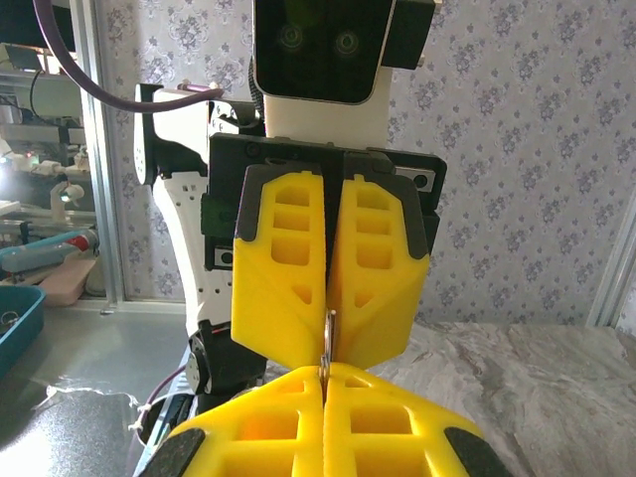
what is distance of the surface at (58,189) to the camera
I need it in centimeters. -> I'd estimate 105.0 centimeters.
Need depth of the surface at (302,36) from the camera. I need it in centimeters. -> Maybe 12.5 centimeters.
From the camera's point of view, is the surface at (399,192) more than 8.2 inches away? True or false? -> False.
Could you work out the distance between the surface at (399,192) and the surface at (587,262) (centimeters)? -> Roughly 87.2 centimeters in a straight line.
